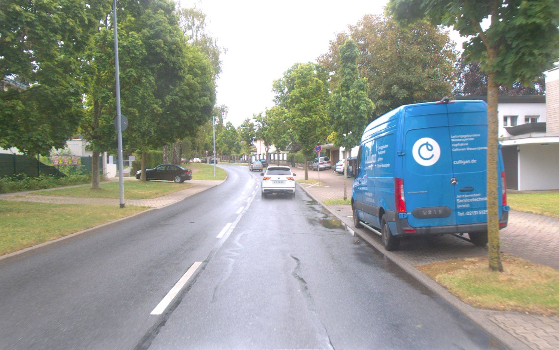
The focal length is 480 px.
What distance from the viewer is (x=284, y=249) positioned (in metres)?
9.62

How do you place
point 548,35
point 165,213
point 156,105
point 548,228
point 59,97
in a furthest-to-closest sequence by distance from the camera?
point 156,105 → point 165,213 → point 59,97 → point 548,228 → point 548,35

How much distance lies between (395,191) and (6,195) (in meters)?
21.2

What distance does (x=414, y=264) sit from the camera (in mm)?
7885

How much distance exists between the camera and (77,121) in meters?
16.2

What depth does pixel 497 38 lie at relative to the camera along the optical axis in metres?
6.42

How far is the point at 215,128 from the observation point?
2095 inches

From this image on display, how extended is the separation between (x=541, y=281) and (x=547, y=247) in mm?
2788

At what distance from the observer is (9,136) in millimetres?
14175

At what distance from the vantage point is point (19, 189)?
82.4 ft

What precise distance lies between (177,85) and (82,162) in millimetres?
12215

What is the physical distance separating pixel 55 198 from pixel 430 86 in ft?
75.9

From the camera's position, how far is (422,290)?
318 inches

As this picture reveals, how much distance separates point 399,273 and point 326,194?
1891cm

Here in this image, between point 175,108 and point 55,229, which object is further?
point 175,108

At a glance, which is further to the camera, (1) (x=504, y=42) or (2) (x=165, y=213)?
(2) (x=165, y=213)

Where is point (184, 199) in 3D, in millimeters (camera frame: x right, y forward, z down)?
(-4639, 23768, 1162)

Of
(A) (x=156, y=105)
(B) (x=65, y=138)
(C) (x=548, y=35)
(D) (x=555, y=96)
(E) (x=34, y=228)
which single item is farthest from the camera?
(D) (x=555, y=96)

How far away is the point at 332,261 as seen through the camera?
845 centimetres

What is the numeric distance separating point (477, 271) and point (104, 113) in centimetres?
2325

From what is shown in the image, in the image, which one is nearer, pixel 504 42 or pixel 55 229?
pixel 504 42

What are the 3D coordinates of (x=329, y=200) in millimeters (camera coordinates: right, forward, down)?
(2313, 22263, 1129)

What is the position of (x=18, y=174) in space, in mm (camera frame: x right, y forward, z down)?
(-13684, 25528, -47)
